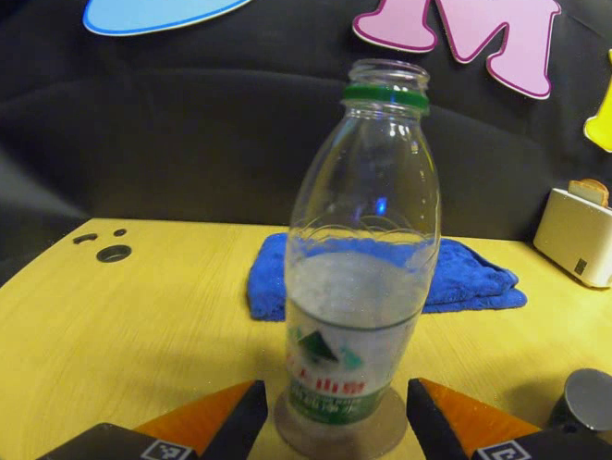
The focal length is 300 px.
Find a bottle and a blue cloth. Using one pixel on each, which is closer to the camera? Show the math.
Bottle: pixel (361, 243), depth: about 9.7 cm
Blue cloth: pixel (472, 285), depth: about 34.5 cm
Depths: 9.7 < 34.5
Closer: bottle
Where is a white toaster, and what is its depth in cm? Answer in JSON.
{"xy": [567, 242], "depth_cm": 45.4}
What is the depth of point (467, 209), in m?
0.48
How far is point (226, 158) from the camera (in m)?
0.37
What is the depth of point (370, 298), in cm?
10.1
